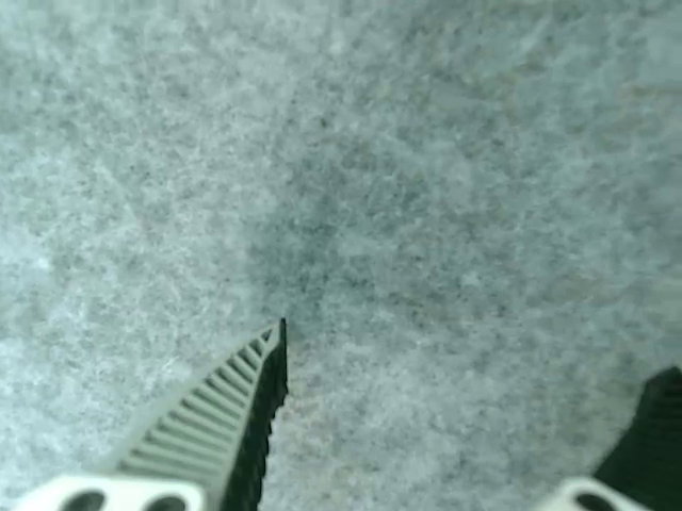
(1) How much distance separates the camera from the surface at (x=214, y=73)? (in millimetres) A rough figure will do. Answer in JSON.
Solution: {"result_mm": 109}
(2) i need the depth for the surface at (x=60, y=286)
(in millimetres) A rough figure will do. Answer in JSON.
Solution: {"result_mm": 126}
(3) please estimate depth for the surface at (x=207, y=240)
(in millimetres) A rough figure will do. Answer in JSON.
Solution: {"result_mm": 121}
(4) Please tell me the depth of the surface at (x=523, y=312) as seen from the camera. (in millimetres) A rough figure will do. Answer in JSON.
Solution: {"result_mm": 125}
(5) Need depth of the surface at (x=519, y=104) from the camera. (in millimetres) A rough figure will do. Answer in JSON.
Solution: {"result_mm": 109}
